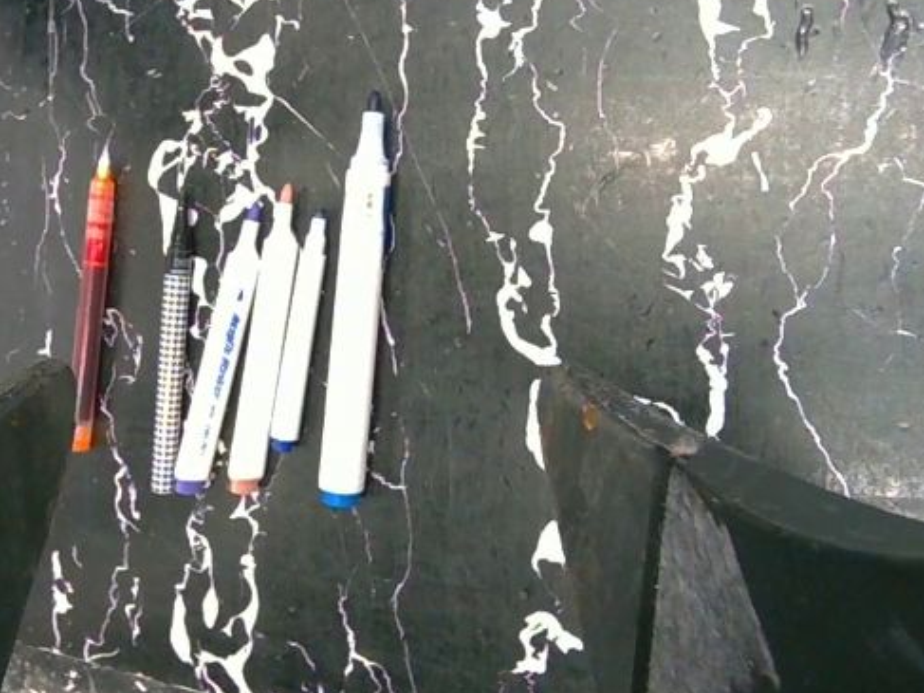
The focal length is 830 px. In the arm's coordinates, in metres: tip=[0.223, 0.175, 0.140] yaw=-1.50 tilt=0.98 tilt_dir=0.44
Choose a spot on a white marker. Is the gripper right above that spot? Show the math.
White marker: pixel (219, 361)
Where the gripper would land: (507, 343)
Offset right in the image ≈ -0.104 m
Offset up in the image ≈ -0.009 m
Image right, in the arm's axes = (cos(yaw), sin(yaw)) = (cos(-1.50), sin(-1.50)) = (0.071, -0.997)
Image up, in the arm's axes = (-sin(yaw), cos(yaw)) = (0.997, 0.071)
Move = offset right × image right + offset up × image up = -0.104 × (0.071, -0.997) + (-0.009) × (0.997, 0.071) = (-0.016, 0.103) m
Target = tip + move = (0.223, 0.175) + (-0.016, 0.103) = (0.207, 0.278) m
Length of the move = √((-0.016)² + 0.103²) = 0.104 m
Lined up (within 0.02 m)? 0.104 ≥ 0.02, so no
